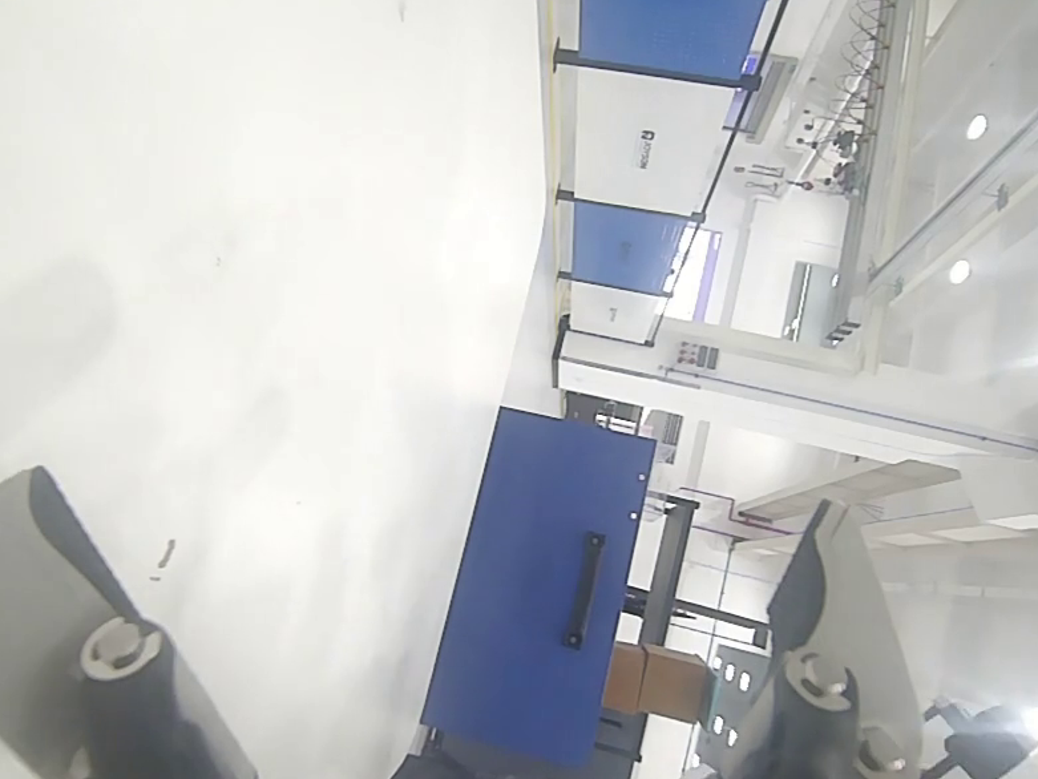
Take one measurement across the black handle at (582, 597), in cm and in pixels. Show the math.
Real size ≈ 14.1 cm
Edges: (571, 648), (597, 531)
Size in the image = √((597 − 571)² + (648 − 531)²) = 120 px
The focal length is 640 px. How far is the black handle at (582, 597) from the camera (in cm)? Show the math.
Depth = focal length × real size / size in the image = 640 × 14.1 / 120 = 75.2 cm
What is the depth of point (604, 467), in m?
0.794
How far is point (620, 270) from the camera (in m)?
5.728
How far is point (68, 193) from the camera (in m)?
0.114
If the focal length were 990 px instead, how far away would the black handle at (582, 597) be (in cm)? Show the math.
Depth = focal length × real size / size in the image = 990 × 14.1 / 120 = 116.3 cm
